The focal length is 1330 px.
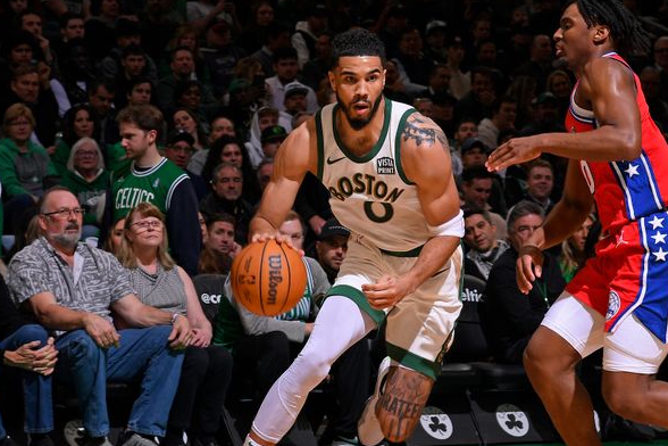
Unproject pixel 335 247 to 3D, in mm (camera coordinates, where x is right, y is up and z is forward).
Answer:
(12, -165, 8962)

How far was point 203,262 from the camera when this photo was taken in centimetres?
898

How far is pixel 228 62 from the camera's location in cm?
1302

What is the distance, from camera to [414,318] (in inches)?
218

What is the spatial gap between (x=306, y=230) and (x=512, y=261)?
1735 millimetres

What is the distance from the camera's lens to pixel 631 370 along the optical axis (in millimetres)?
4953

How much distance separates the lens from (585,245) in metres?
9.48

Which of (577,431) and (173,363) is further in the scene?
(173,363)

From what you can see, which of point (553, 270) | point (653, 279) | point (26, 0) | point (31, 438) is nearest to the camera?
point (653, 279)

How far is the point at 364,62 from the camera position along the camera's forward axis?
5219 mm

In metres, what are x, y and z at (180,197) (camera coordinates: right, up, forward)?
(-1.02, 0.17, 8.88)

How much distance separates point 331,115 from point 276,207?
43cm

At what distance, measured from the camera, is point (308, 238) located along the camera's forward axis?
10.0 metres

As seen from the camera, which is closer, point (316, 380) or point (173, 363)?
point (316, 380)

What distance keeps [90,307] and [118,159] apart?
2.51 meters

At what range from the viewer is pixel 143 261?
27.4ft

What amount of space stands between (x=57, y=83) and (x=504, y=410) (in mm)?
4946

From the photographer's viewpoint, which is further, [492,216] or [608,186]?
[492,216]

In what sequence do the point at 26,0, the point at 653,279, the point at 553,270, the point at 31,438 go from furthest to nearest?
the point at 26,0
the point at 553,270
the point at 31,438
the point at 653,279

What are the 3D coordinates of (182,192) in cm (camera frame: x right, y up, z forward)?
(-101, 20, 889)

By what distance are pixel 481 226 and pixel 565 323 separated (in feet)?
14.7

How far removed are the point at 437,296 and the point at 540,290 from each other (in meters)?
3.80

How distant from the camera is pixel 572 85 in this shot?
1343 centimetres
